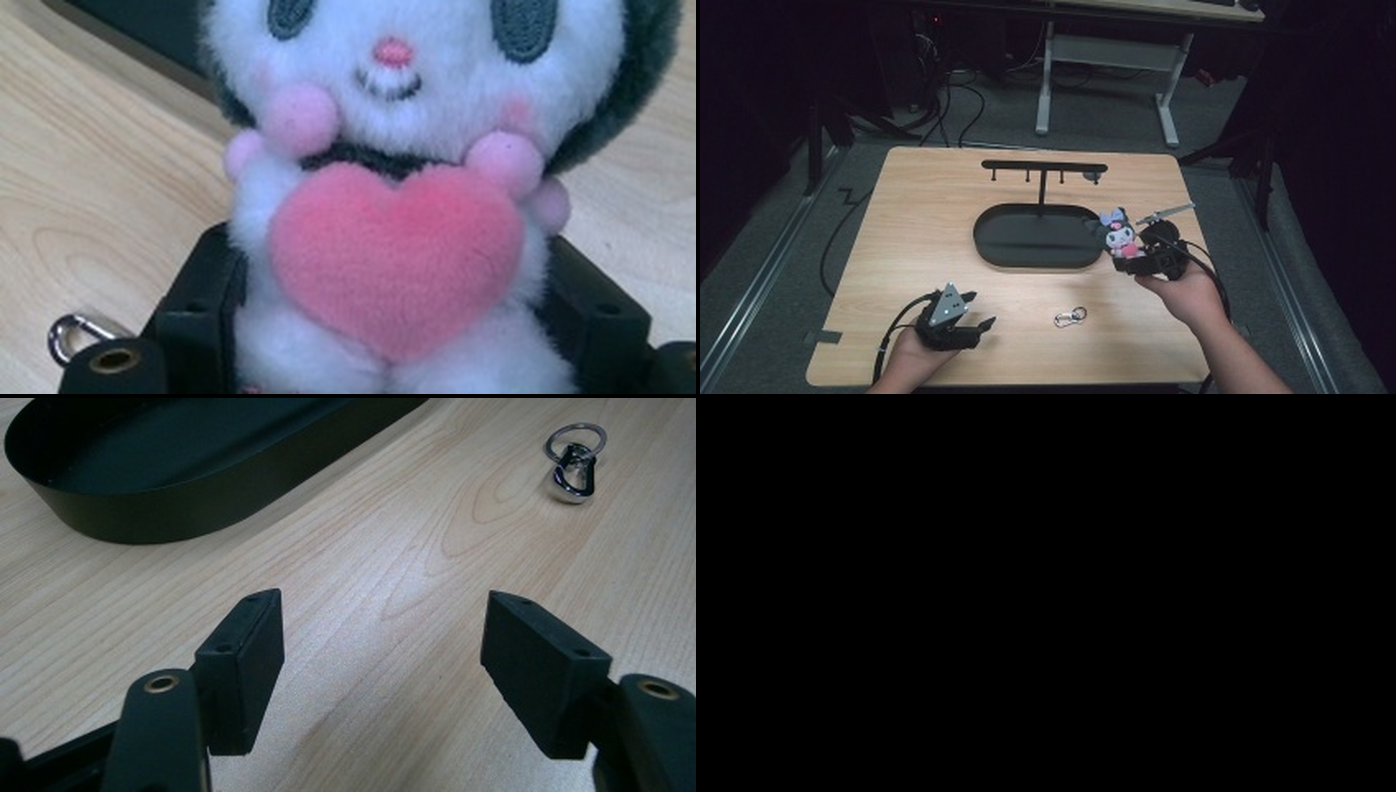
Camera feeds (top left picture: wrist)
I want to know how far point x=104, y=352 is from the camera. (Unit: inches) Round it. 3
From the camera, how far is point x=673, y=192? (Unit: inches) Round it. 9
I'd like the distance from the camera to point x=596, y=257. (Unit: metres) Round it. 0.22
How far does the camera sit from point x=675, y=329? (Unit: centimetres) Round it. 21
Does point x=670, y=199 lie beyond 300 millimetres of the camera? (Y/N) N
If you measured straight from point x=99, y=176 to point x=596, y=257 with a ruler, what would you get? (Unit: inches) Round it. 8
